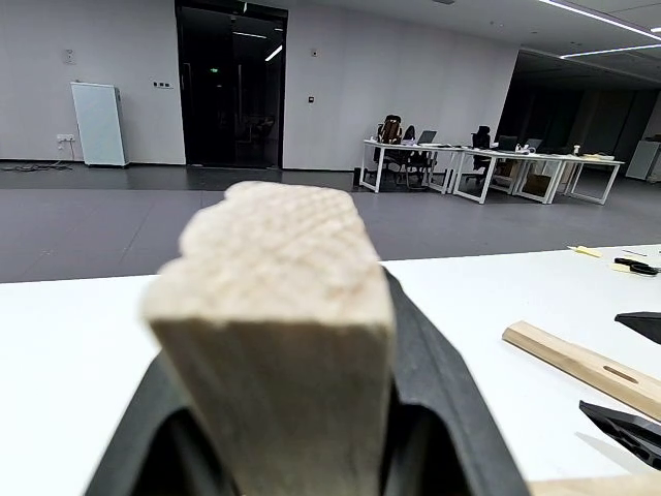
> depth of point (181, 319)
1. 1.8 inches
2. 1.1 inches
1
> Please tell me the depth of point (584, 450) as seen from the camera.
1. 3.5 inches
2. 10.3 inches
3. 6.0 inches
2
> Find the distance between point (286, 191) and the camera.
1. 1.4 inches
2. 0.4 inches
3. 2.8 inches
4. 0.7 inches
3
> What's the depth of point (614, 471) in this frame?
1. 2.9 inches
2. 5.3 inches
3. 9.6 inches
3
